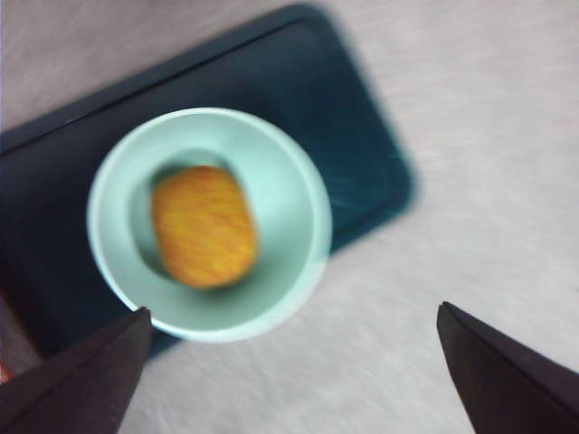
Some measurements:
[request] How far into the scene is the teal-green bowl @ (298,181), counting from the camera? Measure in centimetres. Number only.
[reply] 23.2
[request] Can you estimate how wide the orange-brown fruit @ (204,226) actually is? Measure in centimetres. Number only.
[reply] 5.3
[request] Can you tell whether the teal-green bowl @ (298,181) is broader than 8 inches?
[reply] no
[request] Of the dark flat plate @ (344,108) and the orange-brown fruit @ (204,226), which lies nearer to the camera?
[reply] orange-brown fruit
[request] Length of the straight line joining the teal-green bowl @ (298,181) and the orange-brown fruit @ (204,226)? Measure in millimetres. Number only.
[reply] 59
